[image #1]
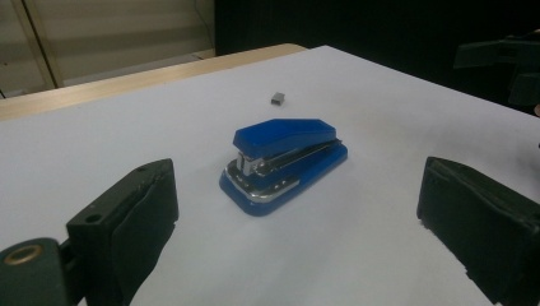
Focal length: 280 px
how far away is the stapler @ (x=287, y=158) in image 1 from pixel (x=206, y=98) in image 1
17.8 cm.
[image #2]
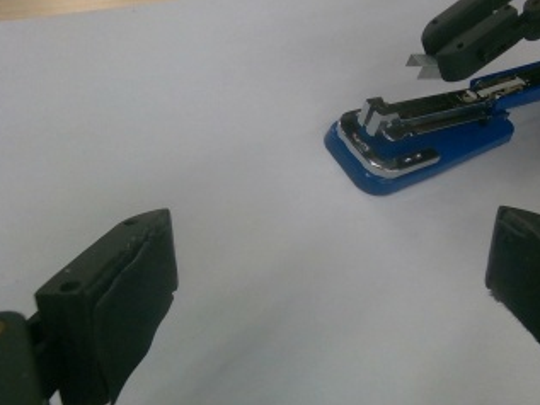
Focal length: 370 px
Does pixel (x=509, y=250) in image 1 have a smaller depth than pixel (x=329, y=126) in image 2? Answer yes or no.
Yes.
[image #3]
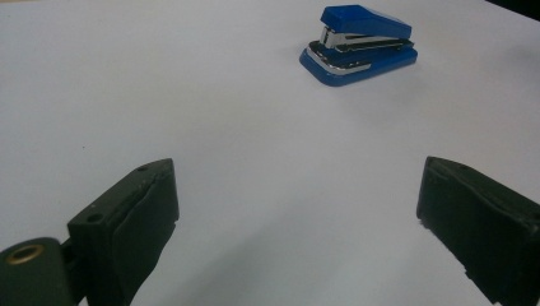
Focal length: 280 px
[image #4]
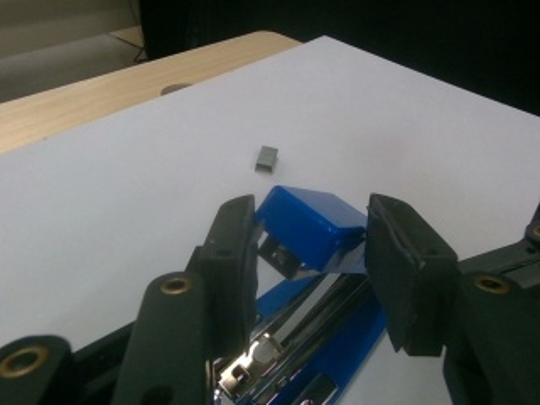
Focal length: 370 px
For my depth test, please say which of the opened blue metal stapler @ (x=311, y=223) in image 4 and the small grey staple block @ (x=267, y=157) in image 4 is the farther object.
The small grey staple block.
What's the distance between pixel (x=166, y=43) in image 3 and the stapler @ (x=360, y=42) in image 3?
18.9 cm.
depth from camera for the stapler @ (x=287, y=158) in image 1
24.1 cm.
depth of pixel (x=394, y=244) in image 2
18.9 cm.
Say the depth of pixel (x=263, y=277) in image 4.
20.4 cm.
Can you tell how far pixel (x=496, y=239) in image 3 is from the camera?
6.5 cm.
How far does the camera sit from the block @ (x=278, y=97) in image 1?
37.6 cm.
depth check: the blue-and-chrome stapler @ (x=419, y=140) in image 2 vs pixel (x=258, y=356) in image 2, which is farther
The blue-and-chrome stapler @ (x=419, y=140) in image 2.
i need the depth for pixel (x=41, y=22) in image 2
27.8 cm.
